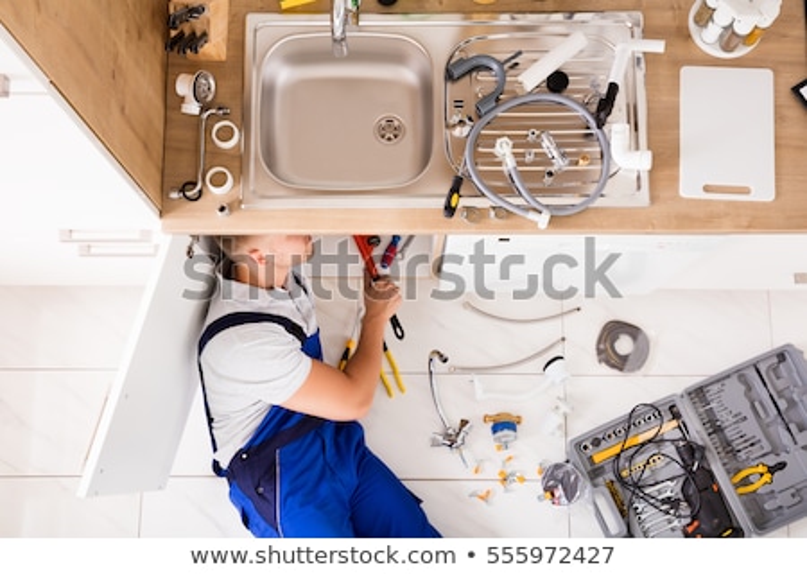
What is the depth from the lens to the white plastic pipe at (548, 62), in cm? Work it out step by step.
Opposite edges: (521, 86), (585, 34)
Real size across the line of sight ~ 17.5 cm
Size in the image = sqrt((585 - 521)**2 + (86 - 34)**2) = 82 px
Focal length ~ 780 px
Depth = focal length * real size / size in the image = 780 * 17.5 / 82 = 166.5 cm
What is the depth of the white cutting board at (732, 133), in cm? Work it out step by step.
Opposite edges: (728, 67), (728, 200)
Real size across the line of sight ~ 29.1 cm
Size in the image = 200 - 67 = 133 px
Depth = focal length * real size / size in the image = 780 * 29.1 / 133 = 170.7 cm
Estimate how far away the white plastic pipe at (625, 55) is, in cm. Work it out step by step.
Opposite edges: (608, 81), (664, 40)
Real size across the line of sight ~ 14.5 cm
Size in the image = sqrt((664 - 608)**2 + (81 - 40)**2) = 69 px
Depth = focal length * real size / size in the image = 780 * 14.5 / 69 = 163.9 cm
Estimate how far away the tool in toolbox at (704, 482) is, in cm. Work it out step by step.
Opposite edges: (691, 440), (699, 537)
Real size across the line of sight ~ 28.8 cm
Size in the image = sqrt((699 - 691)**2 + (537 - 440)**2) = 97 px
Depth = focal length * real size / size in the image = 780 * 28.8 / 97 = 231.6 cm
